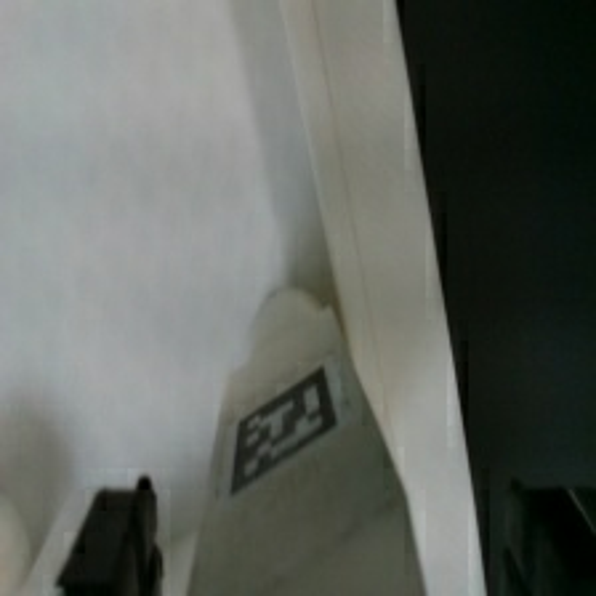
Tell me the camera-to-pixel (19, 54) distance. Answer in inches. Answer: ~5.2 in
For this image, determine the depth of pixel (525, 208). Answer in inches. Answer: ~5.8 in
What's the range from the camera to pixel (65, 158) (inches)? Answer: ~5.4 in
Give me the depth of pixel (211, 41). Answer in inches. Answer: ~5.3 in
